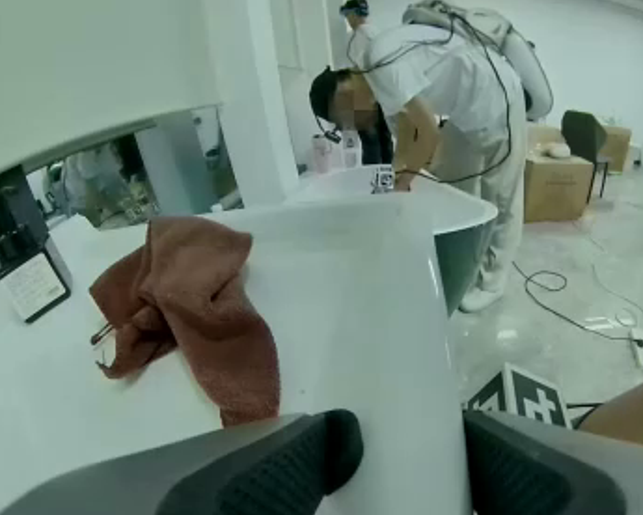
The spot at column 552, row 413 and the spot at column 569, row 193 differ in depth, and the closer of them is the spot at column 552, row 413.
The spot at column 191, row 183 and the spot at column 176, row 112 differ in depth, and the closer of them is the spot at column 176, row 112.
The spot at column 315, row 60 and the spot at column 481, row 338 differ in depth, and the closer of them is the spot at column 481, row 338.
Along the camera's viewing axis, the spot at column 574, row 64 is 2.27 metres out.
